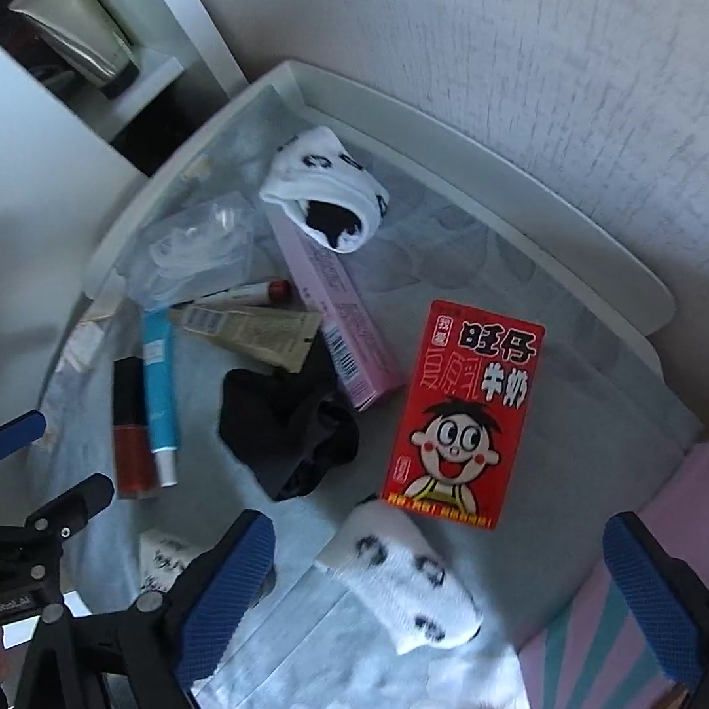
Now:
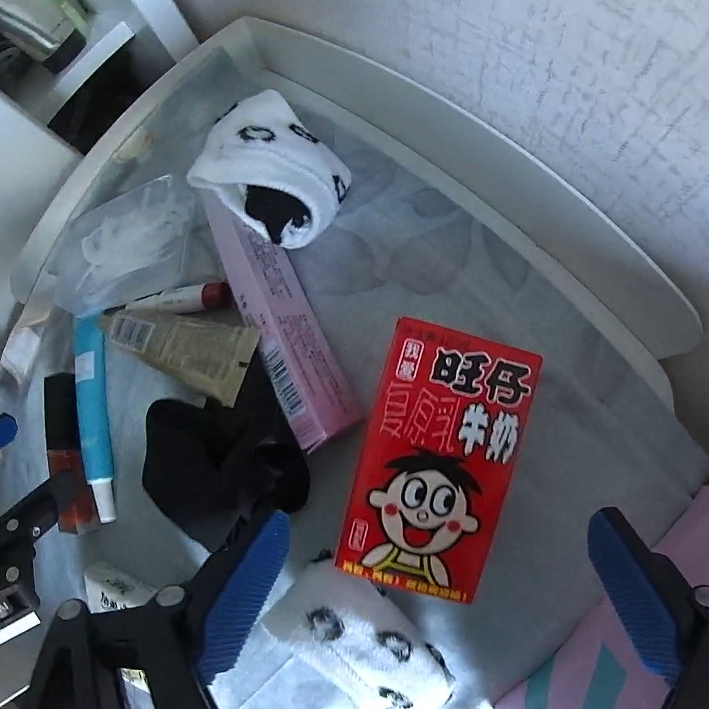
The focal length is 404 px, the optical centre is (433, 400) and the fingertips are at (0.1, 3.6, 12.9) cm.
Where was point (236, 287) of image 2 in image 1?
[300, 282]
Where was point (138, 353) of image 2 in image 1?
[210, 336]
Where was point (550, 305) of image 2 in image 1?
[552, 294]
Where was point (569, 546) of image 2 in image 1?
[578, 494]
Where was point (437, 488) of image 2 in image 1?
[466, 428]
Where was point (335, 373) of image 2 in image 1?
[381, 349]
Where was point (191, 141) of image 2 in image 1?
[248, 166]
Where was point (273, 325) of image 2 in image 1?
[332, 309]
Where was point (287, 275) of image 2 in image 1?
[341, 274]
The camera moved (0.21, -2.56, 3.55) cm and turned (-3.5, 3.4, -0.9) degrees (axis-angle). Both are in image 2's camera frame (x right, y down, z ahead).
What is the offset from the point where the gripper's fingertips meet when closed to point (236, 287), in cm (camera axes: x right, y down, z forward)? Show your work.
In image 1: (300, 282)
Lens distortion: too large to triangulate
Estimated depth ≈ 13.9 cm
Right of the camera ≈ -7.6 cm
Down from the camera ≈ -4.4 cm
Offset = (right, down, depth) - fingertips = (-7.6, -4.4, 13.9) - (0.1, 3.6, 12.9) = (-7.7, -8.0, 1.0) cm
Between the fingers? no
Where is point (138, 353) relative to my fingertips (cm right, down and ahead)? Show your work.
In image 1: (210, 336)
Lens distortion: significant, but it mostly cancels in the depth
Corrected for the turn = (210, 336) rotated by (3.5, -3.4, 0.9) degrees = (176, 304)
Shift in y = 304 - 353 = -49 px
Pixels from centre = 304 - 400 = -96 px
Depth = (focal length · move down - pixels from centre · move ahead) / shift = (404 · (-2.56) - (-96) · 3.55) / (-49) = (-1034.24 - (-340.8)) / (-49) = -693.44 / (-49) = 14.2 cm
Right of the camera ≈ -13.0 cm
Down from the camera ≈ -2.1 cm
Offset = (right, down, depth) - fingertips = (-13.0, -2.1, 14.2) - (0.1, 3.6, 12.9) = (-13.1, -5.7, 1.3) cm
Between the fingers? no
